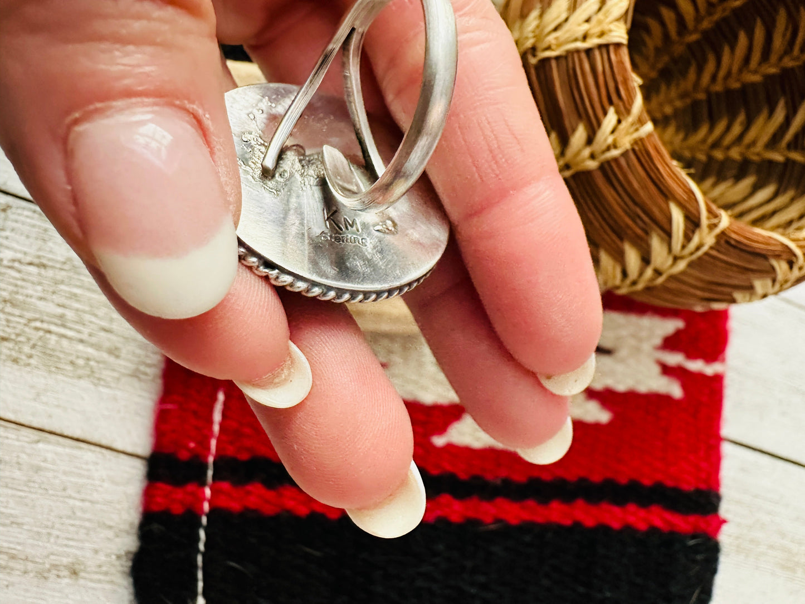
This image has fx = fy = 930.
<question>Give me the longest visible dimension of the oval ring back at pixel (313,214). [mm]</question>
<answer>28</answer>
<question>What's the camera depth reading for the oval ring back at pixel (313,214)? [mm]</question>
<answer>96</answer>
